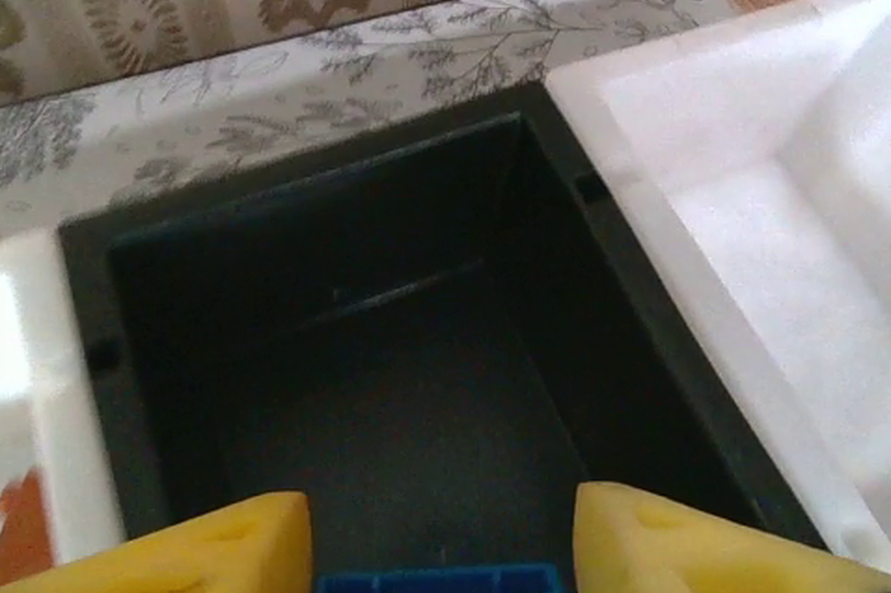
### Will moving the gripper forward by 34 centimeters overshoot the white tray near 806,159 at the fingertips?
Yes.

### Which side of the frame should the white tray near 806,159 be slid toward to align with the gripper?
Left.

